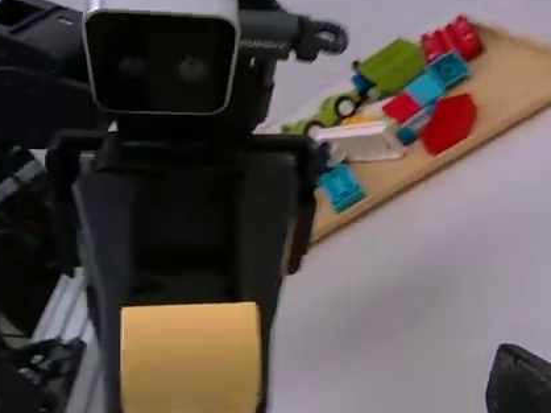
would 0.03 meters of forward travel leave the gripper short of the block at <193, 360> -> no
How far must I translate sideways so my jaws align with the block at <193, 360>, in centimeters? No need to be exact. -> About 1 centimeter to the left.
